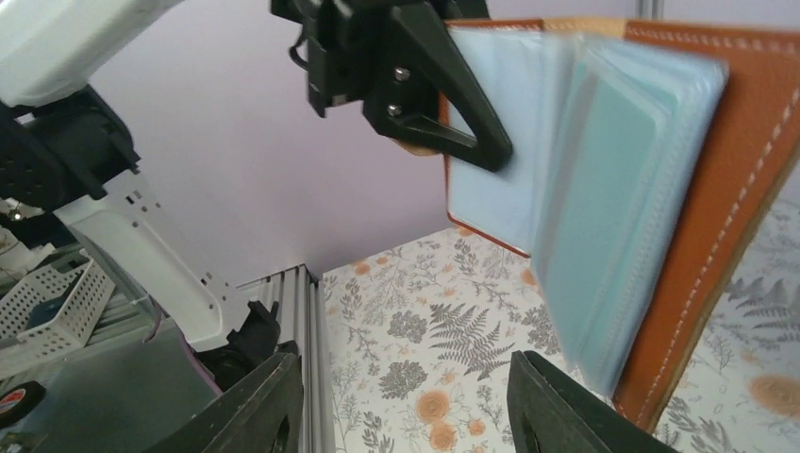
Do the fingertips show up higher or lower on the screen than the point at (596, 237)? The fingertips are lower in the camera image.
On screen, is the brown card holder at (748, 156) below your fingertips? No.
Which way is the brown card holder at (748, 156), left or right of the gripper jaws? I'd say right.
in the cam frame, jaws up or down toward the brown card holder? Head up to aim at the brown card holder.
